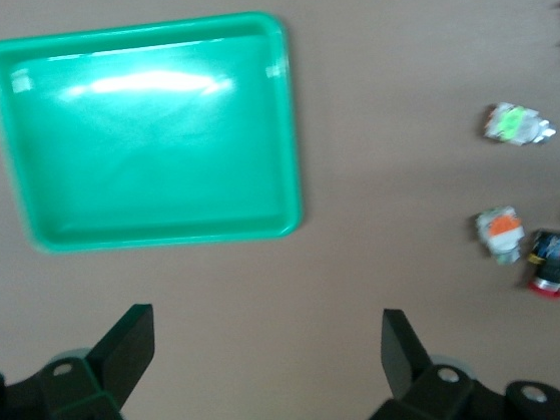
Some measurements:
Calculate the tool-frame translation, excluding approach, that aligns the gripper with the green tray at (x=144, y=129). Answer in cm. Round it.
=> Left: 17 cm, then up: 10 cm
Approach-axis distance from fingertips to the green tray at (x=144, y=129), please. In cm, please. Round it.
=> 30 cm
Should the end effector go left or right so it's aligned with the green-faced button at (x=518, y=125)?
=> Right
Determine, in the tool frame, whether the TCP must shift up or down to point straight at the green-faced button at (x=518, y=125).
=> Up
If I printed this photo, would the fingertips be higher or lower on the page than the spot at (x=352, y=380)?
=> Higher
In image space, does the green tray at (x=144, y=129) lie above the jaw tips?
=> Yes
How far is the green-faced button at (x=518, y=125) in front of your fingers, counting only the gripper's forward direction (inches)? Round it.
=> 10 in
